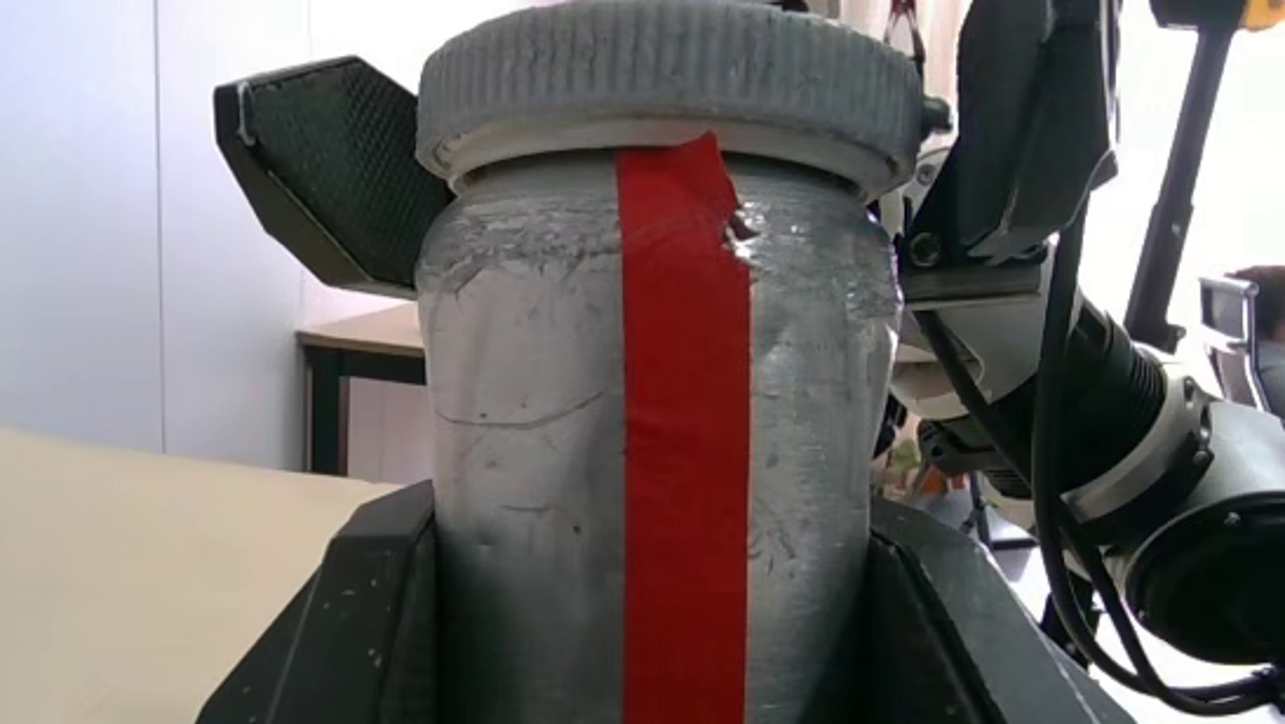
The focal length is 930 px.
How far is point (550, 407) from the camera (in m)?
0.07
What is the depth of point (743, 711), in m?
0.07
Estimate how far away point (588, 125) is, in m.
0.07
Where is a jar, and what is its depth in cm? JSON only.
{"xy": [647, 593], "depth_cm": 7.0}
